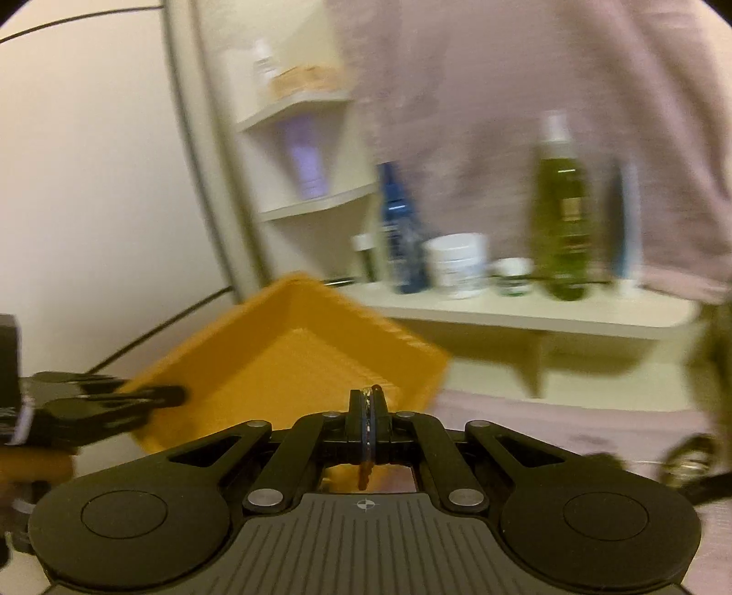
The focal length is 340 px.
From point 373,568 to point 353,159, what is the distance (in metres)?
0.443

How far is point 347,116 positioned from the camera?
15.19 inches

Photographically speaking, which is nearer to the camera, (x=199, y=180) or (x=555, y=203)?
(x=555, y=203)

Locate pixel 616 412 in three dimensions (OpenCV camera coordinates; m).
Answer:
(0.240, 0.097, 0.251)

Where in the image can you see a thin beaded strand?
[366, 474]

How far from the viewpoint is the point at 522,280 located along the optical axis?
314 mm

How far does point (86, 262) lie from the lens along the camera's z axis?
39.4 centimetres

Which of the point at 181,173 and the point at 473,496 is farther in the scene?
the point at 181,173

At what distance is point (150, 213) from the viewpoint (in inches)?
18.88

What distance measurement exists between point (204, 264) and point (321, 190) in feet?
0.990

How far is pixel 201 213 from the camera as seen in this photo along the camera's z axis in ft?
1.837

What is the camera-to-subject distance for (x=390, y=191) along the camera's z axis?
1.157 ft

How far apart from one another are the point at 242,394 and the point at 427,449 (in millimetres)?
289

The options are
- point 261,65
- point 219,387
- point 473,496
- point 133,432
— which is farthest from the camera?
point 261,65

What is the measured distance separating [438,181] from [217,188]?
39.5 cm

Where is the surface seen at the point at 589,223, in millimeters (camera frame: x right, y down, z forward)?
(203, -80, 254)

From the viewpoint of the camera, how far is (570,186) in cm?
24.4

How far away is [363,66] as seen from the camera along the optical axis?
32.2 cm
